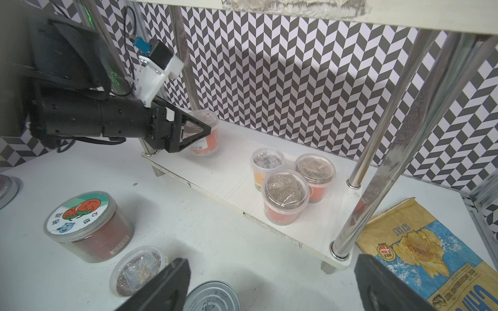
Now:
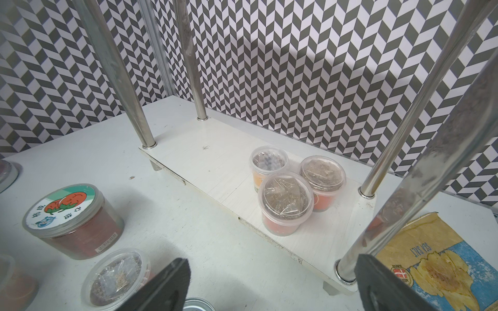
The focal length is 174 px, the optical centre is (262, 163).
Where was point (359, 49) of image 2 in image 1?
[340, 57]
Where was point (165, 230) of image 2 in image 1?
[174, 230]
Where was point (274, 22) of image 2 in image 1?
[263, 33]
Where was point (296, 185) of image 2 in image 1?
[294, 179]
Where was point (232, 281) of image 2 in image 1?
[240, 269]
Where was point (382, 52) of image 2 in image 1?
[361, 60]
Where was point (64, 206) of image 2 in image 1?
[81, 212]
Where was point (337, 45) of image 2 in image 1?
[321, 54]
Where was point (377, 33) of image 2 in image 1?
[355, 44]
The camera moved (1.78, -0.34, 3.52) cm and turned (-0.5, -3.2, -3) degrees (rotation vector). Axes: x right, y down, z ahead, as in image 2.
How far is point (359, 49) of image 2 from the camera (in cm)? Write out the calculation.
In image 1: (340, 57)
Lens distortion: small, but non-square pixels can throw off triangulation
Depth by eye ≈ 38.8 cm
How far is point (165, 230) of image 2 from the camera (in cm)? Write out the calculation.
In image 1: (174, 230)
Lens distortion: small
Corrected for the turn = (174, 230) rotated by (0.5, 3.2, 3) degrees = (183, 222)
Shift in x = 183 - 165 = 18 px
Pixels from centre = 183 - 262 = -79 px
Depth = (focal length * move right - pixels from centre * move ahead) / shift = (174 * 1.78 - (-79) * 3.52) / 18 = (309.72 - (-278.08)) / 18 = 587.8 / 18 = 32.7 cm
